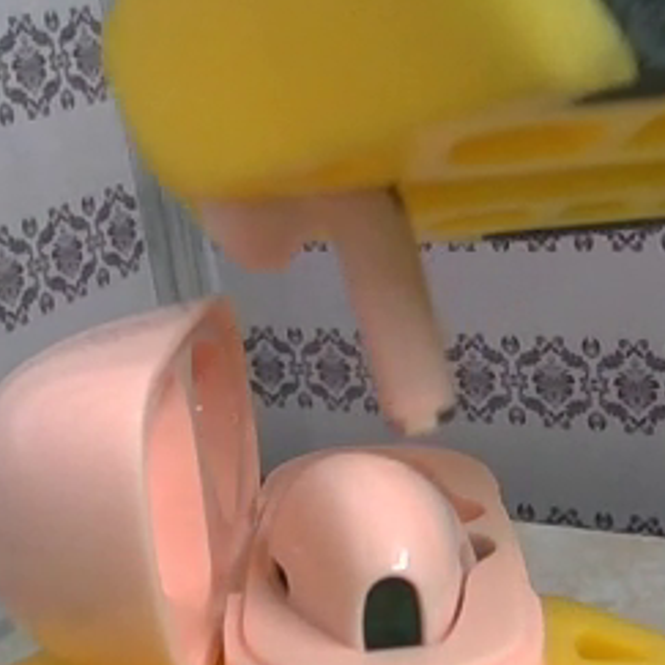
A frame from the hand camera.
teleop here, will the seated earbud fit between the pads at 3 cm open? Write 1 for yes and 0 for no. 1
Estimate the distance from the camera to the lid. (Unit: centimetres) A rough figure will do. around 6 cm
